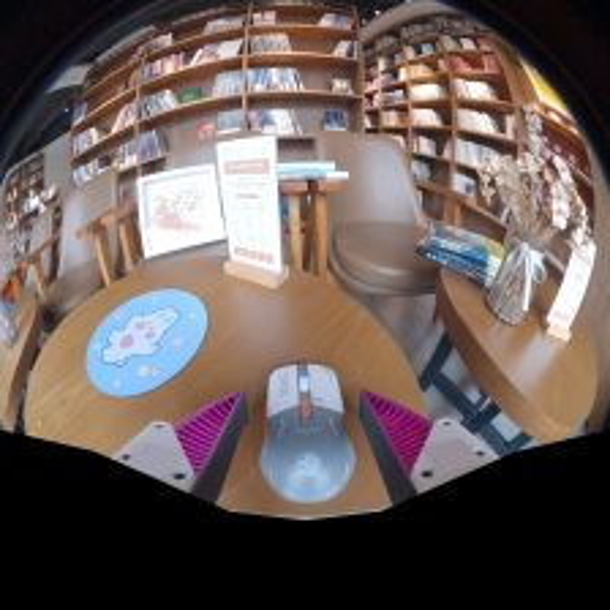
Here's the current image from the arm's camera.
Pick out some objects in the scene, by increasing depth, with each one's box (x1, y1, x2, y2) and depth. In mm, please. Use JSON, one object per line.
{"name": "gray computer mouse", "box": [259, 365, 354, 504], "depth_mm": 134}
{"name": "blue round mouse pad", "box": [87, 289, 207, 398], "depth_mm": 246}
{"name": "white sign with wooden base", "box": [215, 136, 289, 289], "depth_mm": 272}
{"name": "book", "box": [430, 221, 507, 272], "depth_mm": 416}
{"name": "book", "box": [414, 237, 496, 289], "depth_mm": 441}
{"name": "wooden side table", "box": [280, 180, 343, 280], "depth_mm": 574}
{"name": "white picture frame", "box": [136, 163, 226, 259], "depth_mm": 666}
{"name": "brown leather chair", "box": [316, 131, 438, 297], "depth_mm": 924}
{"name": "book", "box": [196, 123, 215, 139], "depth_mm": 1369}
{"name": "book", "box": [324, 112, 346, 131], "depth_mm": 1442}
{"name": "book", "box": [411, 158, 430, 182], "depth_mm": 2276}

